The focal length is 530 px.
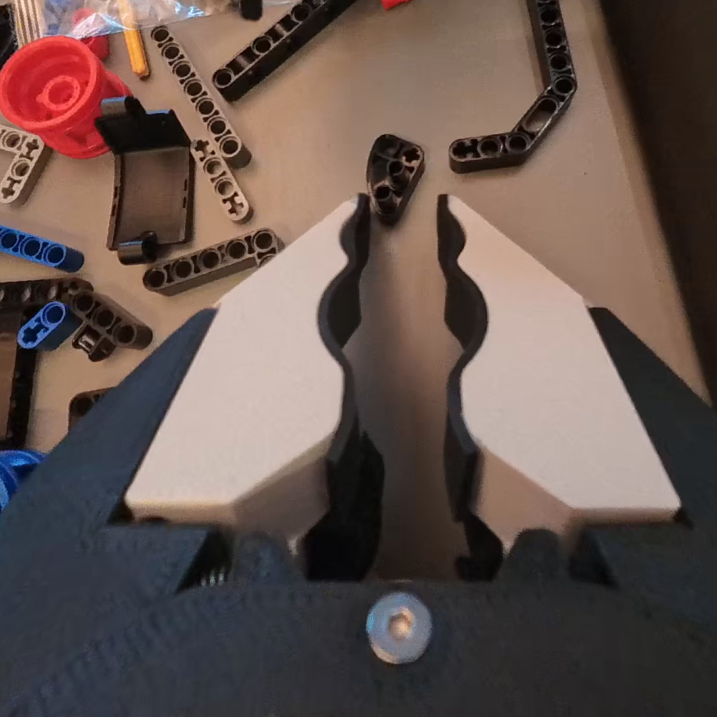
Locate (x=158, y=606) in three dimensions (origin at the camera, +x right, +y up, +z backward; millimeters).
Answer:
(-18, -22, -58)

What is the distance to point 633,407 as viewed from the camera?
75mm

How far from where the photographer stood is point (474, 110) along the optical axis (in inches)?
5.80

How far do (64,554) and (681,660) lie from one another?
2.48 inches

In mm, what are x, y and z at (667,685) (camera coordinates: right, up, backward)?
(27, -27, -50)

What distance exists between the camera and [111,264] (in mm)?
164

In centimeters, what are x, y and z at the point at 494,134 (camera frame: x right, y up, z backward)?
(3.9, 6.5, -13.9)

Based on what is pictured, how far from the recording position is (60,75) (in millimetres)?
158

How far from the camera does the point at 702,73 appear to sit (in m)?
0.12

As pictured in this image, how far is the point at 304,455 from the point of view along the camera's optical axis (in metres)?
0.07

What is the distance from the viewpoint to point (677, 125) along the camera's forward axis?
0.406 feet

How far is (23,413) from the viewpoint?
6.34 inches

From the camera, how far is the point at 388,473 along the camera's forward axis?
0.14 m
